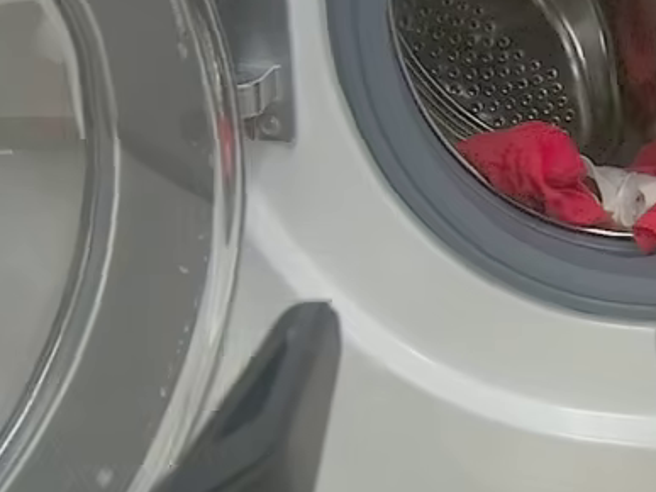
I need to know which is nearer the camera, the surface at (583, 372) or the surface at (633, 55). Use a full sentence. Out of the surface at (583, 372) and the surface at (633, 55), closest to the camera is the surface at (583, 372).
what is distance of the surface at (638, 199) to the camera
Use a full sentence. The surface at (638, 199) appears at a camera distance of 496mm.
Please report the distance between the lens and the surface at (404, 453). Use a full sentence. In camera coordinates, the surface at (404, 453) has a depth of 522mm.
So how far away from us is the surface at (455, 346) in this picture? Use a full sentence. The z-distance from the camera to the surface at (455, 346) is 490mm.
